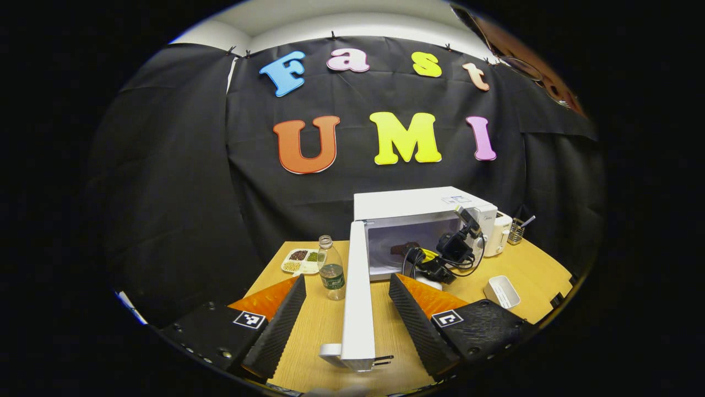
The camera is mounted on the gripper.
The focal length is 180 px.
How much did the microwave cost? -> Can't tell from the photo.
Give me the depth of the microwave at (410, 203). -> 46.9 centimetres
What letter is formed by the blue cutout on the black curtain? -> F
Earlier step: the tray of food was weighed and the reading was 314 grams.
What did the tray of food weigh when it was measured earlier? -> The tray of food weighed 314 grams.
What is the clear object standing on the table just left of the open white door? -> A plastic bottle.
Estimate the distance that separates the point at (385, 330) and the spot at pixel (414, 199). -> 41.3 centimetres
